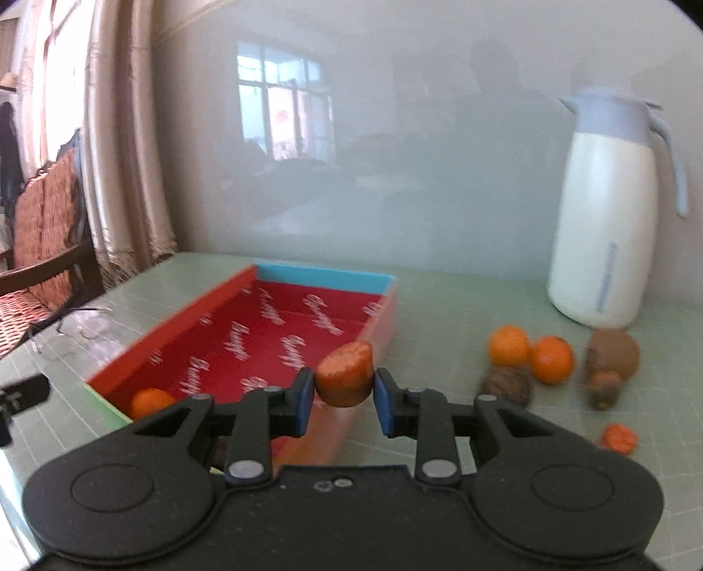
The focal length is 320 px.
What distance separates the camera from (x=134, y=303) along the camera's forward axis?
43.5cm

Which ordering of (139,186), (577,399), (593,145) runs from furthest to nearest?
(139,186), (593,145), (577,399)

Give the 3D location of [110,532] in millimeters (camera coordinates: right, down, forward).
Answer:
(-37, 37, 32)

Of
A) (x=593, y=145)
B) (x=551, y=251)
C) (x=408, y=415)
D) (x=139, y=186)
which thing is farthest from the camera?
(x=139, y=186)

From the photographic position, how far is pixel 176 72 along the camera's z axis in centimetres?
52.5

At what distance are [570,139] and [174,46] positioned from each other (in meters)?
0.790

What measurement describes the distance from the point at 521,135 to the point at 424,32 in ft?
0.659

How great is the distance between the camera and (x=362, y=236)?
51.8 cm

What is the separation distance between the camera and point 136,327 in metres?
0.368

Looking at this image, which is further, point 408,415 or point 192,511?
point 408,415

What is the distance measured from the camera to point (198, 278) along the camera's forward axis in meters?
0.505

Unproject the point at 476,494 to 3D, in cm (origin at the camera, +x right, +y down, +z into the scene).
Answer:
(2.4, 3.5, 4.8)

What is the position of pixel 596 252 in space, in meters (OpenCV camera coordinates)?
(0.262, -0.049, 0.264)

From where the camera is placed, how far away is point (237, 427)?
72 mm

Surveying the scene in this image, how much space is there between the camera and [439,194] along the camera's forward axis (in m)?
0.440

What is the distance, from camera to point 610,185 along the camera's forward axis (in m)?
0.234

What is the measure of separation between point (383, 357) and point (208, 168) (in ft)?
1.762

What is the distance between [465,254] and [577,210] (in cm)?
19.8

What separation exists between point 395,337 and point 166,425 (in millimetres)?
271

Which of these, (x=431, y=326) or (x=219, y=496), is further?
(x=431, y=326)

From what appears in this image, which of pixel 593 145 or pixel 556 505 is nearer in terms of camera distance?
pixel 556 505

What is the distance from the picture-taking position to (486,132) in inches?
14.68

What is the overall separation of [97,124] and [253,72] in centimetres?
36.7
